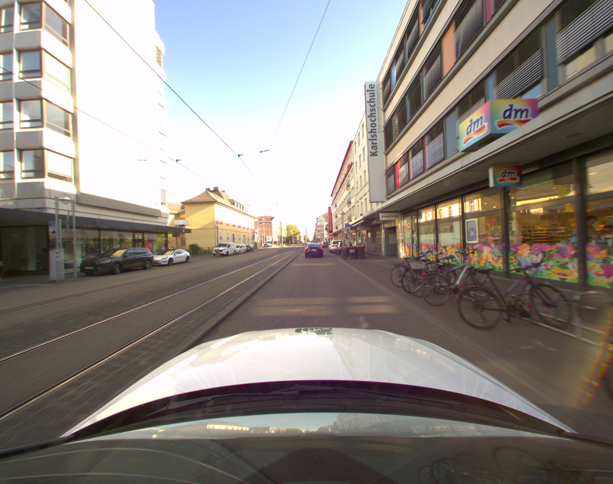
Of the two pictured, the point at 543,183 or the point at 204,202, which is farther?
the point at 204,202

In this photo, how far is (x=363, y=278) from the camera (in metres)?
9.51

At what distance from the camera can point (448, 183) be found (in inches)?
345

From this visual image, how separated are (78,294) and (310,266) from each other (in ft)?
33.8

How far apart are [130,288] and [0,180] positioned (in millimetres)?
16073

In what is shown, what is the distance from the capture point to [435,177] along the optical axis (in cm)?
852

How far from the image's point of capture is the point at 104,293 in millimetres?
7476

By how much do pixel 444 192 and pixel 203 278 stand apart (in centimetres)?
1139

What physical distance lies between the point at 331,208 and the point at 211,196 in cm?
4005

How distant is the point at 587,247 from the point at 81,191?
26.6 meters

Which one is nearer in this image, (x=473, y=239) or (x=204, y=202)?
(x=473, y=239)

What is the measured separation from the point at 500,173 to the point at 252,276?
30.3 ft

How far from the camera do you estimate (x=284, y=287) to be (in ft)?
25.1

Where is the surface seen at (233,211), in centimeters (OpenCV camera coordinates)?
(-1634, -602, 4869)

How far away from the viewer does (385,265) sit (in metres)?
13.2

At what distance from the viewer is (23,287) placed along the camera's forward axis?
10.6 metres

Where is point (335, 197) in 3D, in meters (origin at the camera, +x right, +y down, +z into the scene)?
(6.53, -11.28, 60.48)

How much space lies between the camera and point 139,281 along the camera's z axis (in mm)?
10084

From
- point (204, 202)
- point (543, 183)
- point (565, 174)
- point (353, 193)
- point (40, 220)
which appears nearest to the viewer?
point (565, 174)

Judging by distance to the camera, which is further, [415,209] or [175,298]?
[415,209]

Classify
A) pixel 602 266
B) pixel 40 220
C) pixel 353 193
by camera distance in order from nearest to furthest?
pixel 602 266
pixel 40 220
pixel 353 193

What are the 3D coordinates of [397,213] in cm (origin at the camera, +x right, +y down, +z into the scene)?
(617, -190, 1632)

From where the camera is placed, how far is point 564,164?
5714 millimetres
